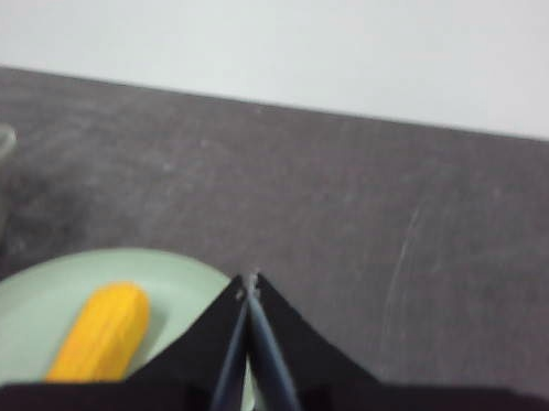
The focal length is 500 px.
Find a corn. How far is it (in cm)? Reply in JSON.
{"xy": [104, 331], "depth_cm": 29.9}
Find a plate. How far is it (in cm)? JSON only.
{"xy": [9, 324], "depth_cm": 33.8}
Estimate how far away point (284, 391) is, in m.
0.082
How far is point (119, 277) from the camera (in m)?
0.385
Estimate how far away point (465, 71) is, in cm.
71.8
